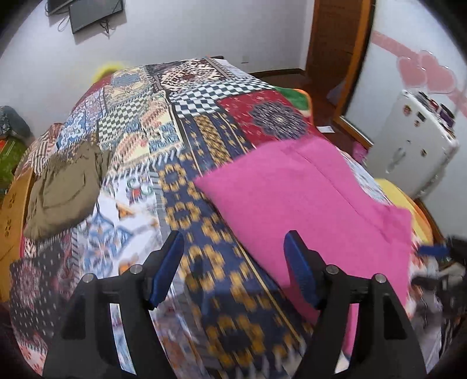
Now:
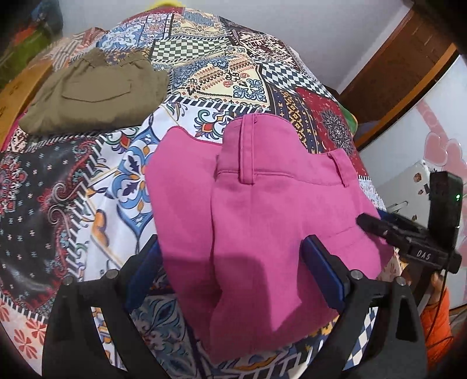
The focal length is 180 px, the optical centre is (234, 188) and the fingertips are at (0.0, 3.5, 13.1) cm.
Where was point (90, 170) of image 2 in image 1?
[75, 255]
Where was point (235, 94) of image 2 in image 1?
[150, 149]
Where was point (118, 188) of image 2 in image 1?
[89, 264]
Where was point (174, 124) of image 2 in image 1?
[113, 202]
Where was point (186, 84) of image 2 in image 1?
[111, 163]
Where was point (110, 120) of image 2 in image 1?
[77, 215]
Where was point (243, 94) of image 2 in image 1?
[157, 145]
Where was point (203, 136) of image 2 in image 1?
[135, 202]
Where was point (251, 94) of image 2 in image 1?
[164, 141]
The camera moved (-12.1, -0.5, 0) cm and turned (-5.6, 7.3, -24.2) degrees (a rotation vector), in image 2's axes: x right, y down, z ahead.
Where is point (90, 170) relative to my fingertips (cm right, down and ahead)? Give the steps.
Match in image 1: (75, 255)
Lens distortion: too large to triangulate
Depth by eye ≈ 14.6 cm
Right of the camera ≈ -15.4 cm
Down from the camera ≈ -1.9 cm
Offset = (right, down, depth) - fingertips = (-15.4, -1.9, 14.6) - (0.0, 3.5, 13.1) = (-15.4, -5.4, 1.5) cm
If I closed now, would that point be between the fingertips? no
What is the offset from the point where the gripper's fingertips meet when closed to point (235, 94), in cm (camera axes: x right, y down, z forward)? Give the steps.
Match in image 1: (150, 149)
Lens distortion: too large to triangulate
Depth by eye ≈ 23.0 cm
Right of the camera ≈ 0.1 cm
Down from the camera ≈ -13.3 cm
Offset = (right, down, depth) - fingertips = (0.1, -13.3, 23.0) - (0.0, 3.5, 13.1) = (0.1, -16.8, 9.9) cm
If I closed now, would that point be between the fingertips? no
